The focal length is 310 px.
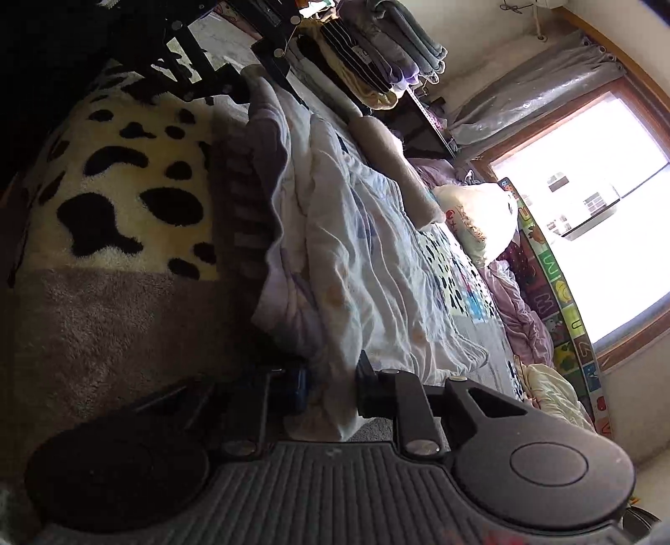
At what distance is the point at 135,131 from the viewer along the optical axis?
0.152 meters

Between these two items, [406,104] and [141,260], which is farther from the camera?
[406,104]

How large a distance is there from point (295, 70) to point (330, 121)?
14.5 centimetres

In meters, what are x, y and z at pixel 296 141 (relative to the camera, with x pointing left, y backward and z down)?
(0.020, -0.169, -0.083)

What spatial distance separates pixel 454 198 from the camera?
1195 millimetres

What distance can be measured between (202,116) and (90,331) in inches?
7.52

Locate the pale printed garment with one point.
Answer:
(356, 260)

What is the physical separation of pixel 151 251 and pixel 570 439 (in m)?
0.174

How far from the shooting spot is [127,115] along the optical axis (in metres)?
0.151

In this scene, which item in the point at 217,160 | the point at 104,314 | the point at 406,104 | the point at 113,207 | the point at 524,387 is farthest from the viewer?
the point at 406,104

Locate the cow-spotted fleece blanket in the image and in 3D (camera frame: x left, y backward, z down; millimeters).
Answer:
[122, 197], at (109, -131, -44)

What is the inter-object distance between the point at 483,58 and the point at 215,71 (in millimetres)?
2628

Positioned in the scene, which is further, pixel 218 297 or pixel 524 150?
pixel 524 150

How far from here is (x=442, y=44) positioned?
5.376ft

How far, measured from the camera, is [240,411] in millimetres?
69

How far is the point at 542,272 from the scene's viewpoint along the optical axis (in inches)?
58.19

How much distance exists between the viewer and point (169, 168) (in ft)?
0.541

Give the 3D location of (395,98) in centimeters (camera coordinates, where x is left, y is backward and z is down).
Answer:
(-13.2, -55.4, -38.0)

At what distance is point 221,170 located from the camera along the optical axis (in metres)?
0.202
